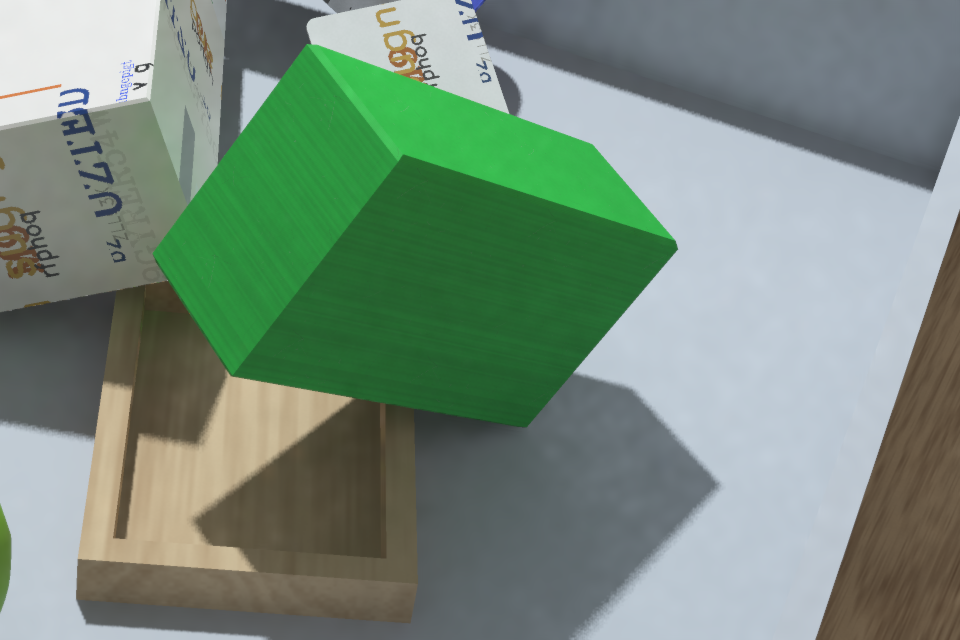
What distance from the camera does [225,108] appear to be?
2.293ft

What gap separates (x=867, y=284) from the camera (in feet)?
2.220

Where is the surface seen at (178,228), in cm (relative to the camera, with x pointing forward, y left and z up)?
(53.0, 7.5, 2.3)

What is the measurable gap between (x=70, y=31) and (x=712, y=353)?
0.686 ft

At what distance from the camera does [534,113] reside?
724 mm

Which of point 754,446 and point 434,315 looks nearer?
point 434,315

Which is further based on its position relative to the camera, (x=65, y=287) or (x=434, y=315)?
(x=65, y=287)

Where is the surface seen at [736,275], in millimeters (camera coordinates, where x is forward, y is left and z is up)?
(670, -80, 14)

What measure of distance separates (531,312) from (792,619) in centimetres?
13.3

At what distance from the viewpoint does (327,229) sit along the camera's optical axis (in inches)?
19.60

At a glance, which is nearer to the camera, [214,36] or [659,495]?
[659,495]

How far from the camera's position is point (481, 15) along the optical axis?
76.1 cm

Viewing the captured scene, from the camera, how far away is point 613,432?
1.984 ft

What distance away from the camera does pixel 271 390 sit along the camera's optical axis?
593 mm

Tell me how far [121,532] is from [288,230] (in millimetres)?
95

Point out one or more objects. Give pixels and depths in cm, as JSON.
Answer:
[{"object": "tray", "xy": [241, 484], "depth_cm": 56.3}]

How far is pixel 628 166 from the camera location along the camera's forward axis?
70.8cm

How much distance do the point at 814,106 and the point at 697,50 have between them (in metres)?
0.045
